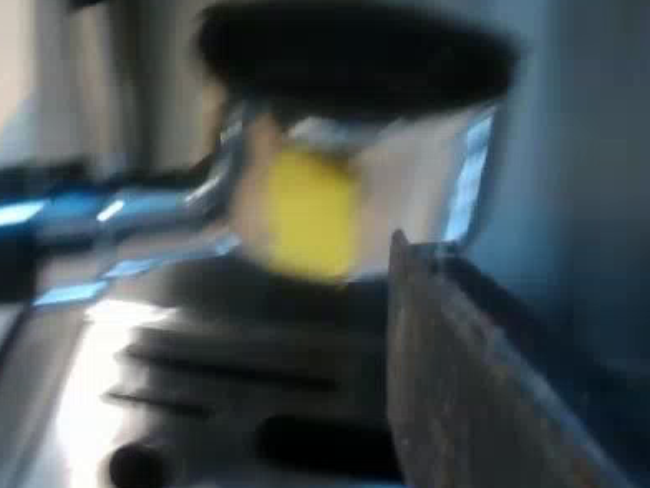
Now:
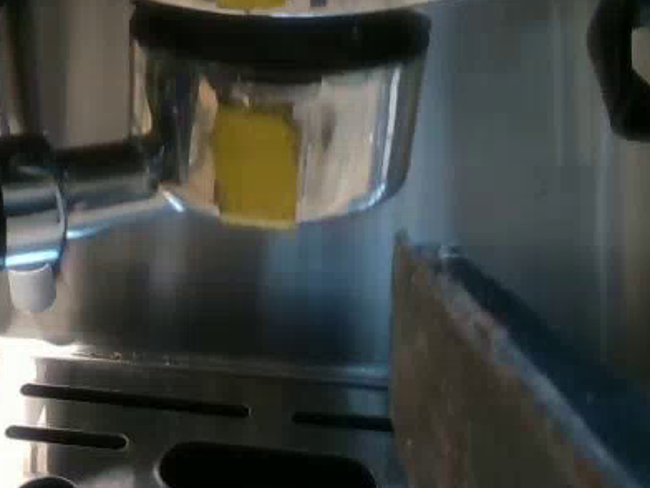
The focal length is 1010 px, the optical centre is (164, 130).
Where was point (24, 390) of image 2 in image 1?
[116, 358]
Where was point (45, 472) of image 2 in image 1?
[136, 437]
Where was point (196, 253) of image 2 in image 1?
hidden
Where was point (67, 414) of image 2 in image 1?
[159, 381]
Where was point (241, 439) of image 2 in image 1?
[334, 412]
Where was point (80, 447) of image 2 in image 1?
[172, 414]
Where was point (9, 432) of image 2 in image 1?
[101, 398]
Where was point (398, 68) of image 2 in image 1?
moved
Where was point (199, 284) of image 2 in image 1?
hidden
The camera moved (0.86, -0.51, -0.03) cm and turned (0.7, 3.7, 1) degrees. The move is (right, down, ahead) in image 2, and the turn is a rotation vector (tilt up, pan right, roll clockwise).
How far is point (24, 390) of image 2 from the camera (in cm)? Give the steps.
In image 1: (116, 358)
Lens distortion: small
Without the rotation = (116, 358) rotated by (-0.7, -3.7, -1) degrees = (54, 374)
Disparity in x = 54 − 24 = 30 px
Pixels from centre = 54 − 164 = -110 px
Depth = (focal length × move right − pixels from centre × move ahead) ÷ disparity = (1010 × 0.86 − (-110) × (-0.03)) ÷ 30 = (868.6 − 3.3) ÷ 30 = 865.3 ÷ 30 = 28.8 cm
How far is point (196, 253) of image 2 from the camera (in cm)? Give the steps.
In image 1: hidden, so can't triangulate
Estimated depth ≈ 28.7 cm
